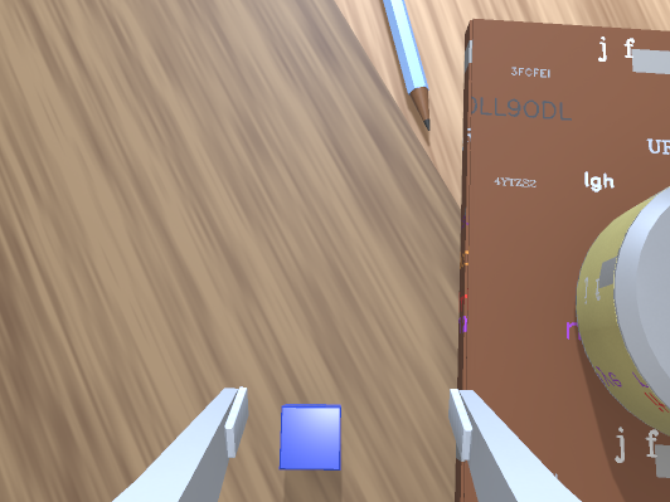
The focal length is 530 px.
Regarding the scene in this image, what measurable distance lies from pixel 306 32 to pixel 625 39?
5.03 inches

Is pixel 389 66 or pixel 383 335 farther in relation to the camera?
pixel 389 66

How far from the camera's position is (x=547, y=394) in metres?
0.180

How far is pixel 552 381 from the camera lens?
0.181 meters

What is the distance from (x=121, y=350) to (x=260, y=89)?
0.375ft

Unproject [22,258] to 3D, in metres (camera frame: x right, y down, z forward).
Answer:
(-0.118, 0.003, 0.202)

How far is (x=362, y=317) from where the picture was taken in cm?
19.6

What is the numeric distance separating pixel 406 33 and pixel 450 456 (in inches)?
6.44

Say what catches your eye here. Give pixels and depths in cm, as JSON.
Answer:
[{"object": "block", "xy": [310, 437], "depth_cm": 16.8}, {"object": "book", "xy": [533, 233], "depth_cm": 19.3}, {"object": "pencil", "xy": [402, 34], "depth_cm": 21.7}]

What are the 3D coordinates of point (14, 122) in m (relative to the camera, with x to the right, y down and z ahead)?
(-0.128, -0.051, 0.215)

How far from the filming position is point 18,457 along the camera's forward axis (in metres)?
0.185

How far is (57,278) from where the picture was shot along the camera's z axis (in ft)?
0.656

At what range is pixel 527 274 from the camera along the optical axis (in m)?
0.189

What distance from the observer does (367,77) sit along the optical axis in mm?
219

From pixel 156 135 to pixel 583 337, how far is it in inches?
6.89

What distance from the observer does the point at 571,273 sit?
0.189m

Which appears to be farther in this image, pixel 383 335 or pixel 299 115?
pixel 299 115
